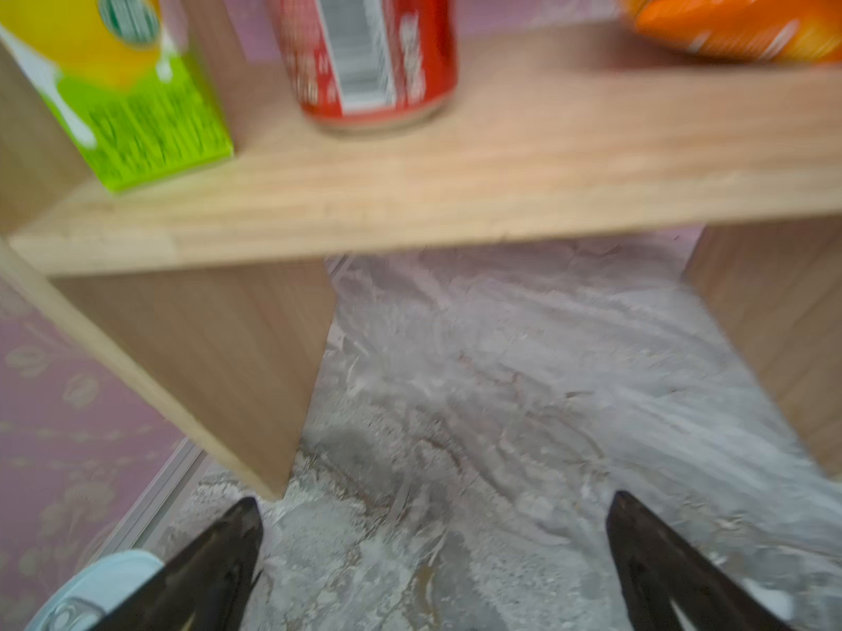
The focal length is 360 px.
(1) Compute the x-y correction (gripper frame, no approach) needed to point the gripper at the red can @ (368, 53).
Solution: Left by 2.1 cm and up by 10.5 cm.
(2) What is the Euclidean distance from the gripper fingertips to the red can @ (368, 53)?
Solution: 12.9 cm.
